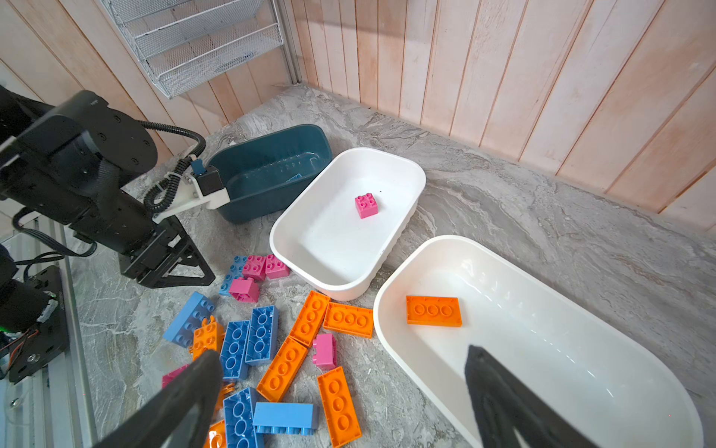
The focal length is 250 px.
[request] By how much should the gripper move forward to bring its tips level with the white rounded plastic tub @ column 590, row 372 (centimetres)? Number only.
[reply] 10.0
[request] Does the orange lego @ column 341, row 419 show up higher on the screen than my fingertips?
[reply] no
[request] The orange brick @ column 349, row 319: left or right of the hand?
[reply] right
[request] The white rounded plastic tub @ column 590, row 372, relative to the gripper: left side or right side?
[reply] right
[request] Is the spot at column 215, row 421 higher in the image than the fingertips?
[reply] no
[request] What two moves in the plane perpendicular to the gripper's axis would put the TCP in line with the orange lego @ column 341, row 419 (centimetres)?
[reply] 0.3 right and 21.3 down
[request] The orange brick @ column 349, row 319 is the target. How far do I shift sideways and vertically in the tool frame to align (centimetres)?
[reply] 1.4 right and 17.2 down
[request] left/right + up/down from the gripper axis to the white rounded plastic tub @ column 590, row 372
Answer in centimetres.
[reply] 26.1 right and 16.1 down
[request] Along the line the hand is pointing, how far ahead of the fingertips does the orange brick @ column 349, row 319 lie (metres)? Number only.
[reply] 0.177
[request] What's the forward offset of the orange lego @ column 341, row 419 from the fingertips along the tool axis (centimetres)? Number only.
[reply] 8.8
